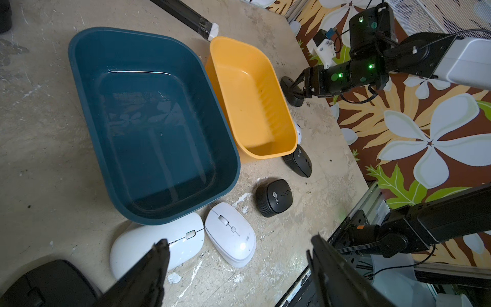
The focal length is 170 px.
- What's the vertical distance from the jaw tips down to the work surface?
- 187 millimetres
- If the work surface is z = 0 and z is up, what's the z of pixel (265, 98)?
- 25 millimetres
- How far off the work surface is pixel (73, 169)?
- 0 millimetres
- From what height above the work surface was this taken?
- 278 millimetres
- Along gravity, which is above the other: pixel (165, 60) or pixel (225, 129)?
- Pixel (225, 129)
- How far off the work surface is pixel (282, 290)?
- 0 millimetres
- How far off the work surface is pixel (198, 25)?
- 15 millimetres
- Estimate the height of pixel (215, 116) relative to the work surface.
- 58 millimetres
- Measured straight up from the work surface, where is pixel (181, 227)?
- 27 millimetres
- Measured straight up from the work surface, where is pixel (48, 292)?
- 19 millimetres
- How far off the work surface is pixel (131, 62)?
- 21 millimetres
